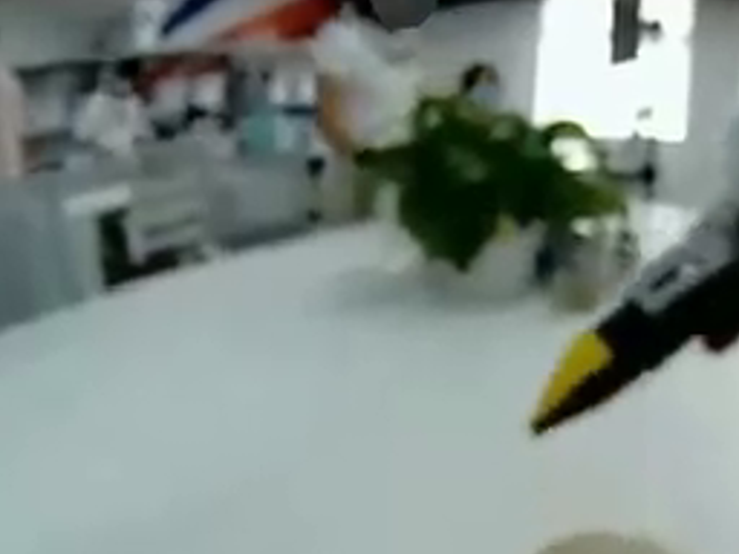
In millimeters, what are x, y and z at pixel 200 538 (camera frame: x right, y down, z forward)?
(-132, 181, 412)

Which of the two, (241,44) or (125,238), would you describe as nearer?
(125,238)

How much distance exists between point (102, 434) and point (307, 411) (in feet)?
0.72

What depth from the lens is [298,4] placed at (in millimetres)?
5874

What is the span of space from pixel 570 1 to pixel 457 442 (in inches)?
241.33

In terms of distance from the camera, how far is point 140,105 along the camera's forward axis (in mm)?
4978

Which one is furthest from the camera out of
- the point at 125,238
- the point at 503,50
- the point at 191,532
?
the point at 503,50

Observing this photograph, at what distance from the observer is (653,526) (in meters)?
0.38

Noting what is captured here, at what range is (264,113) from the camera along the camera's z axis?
13.951ft

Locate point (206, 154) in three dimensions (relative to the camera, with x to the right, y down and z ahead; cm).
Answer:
(-86.4, -65.2, 310.5)

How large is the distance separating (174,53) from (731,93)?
4.89 metres

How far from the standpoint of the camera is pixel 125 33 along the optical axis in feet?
15.91

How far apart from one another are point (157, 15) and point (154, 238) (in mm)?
3196

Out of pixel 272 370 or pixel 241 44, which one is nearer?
pixel 272 370

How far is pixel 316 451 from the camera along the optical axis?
520 millimetres

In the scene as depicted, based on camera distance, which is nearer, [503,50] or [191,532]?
[191,532]

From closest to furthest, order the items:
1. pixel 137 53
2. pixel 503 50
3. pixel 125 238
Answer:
1. pixel 125 238
2. pixel 137 53
3. pixel 503 50

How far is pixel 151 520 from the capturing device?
43.5 centimetres

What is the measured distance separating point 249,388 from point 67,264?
69.3 centimetres

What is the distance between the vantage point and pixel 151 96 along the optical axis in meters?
5.05

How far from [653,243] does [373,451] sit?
41.54 inches

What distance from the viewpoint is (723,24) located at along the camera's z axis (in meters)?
4.55

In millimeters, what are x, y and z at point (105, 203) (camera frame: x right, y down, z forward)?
(-1275, -393, 2755)
